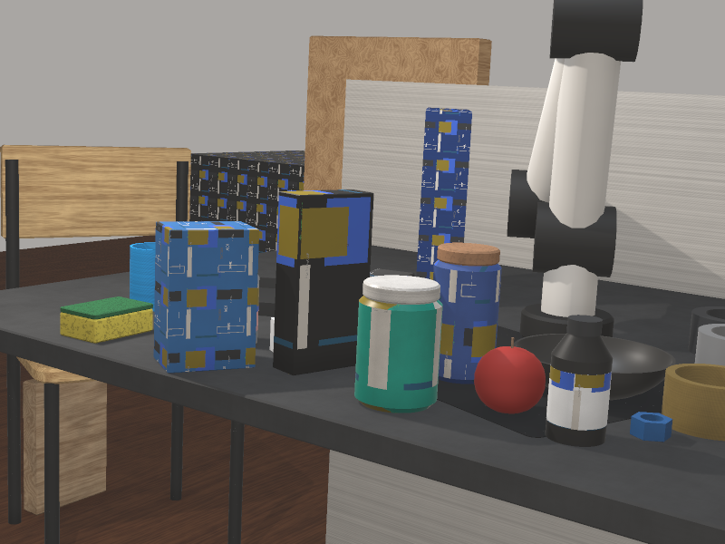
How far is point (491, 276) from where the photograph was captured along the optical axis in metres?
1.089

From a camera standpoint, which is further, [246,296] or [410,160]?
[410,160]

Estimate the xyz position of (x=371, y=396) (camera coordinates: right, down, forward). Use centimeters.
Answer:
(0.8, 11.7, 99.7)

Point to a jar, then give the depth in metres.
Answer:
(467, 306), 1.087 metres

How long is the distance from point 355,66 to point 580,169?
1645mm

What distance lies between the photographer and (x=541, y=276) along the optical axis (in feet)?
5.907

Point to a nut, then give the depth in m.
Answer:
[651, 426], 0.949 m

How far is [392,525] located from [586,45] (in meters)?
1.212

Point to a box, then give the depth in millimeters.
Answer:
(320, 277), 1107 millimeters

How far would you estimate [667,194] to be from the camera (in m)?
1.706

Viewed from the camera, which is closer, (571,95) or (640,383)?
(640,383)

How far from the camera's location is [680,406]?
97.9 cm

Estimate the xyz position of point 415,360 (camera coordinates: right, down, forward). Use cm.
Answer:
(4.9, 8.2, 98.6)

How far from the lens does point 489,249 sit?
3.609 feet

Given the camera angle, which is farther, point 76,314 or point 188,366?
point 76,314

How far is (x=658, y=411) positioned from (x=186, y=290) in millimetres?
487

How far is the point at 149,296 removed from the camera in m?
1.376

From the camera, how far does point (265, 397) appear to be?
1027 millimetres

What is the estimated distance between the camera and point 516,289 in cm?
166.3

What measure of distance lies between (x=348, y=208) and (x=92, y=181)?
1.382 meters
